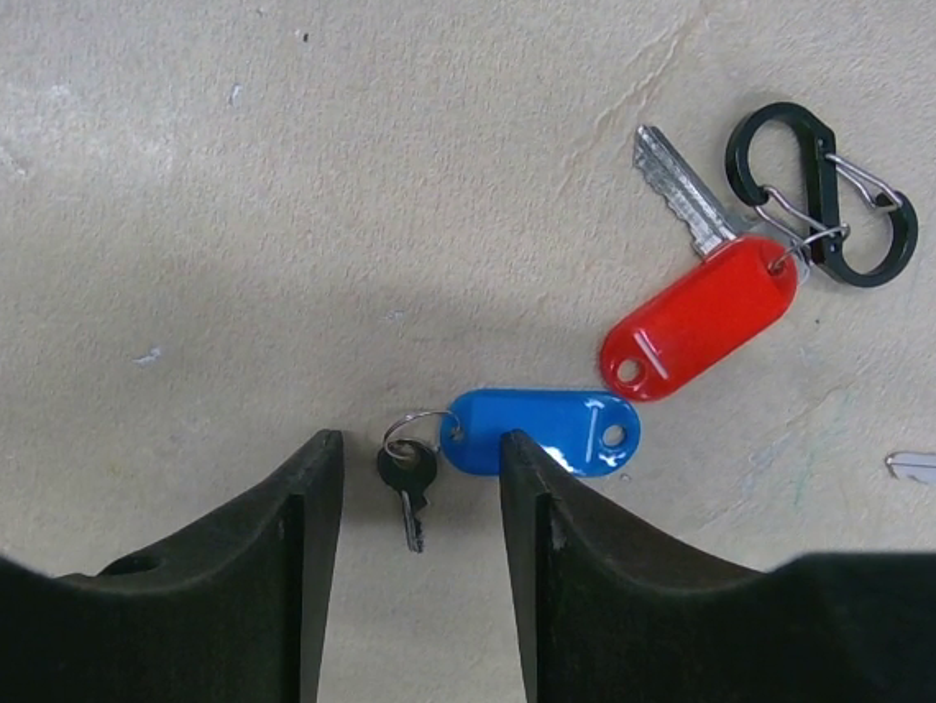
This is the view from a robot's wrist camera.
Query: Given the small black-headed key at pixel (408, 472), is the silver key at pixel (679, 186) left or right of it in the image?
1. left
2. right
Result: 2
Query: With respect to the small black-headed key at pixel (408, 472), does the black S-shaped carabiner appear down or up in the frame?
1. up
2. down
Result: 1
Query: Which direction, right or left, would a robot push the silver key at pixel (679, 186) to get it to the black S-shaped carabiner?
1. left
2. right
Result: 2
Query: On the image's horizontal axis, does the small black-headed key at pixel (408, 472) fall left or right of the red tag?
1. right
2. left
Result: 2
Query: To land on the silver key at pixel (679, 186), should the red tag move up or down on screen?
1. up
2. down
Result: 1
